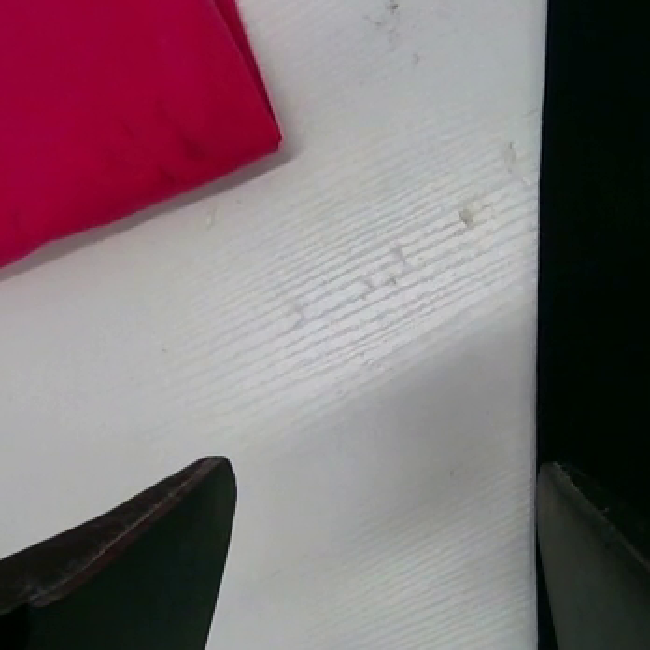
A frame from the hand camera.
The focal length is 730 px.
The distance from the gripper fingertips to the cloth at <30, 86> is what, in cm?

21.4 cm

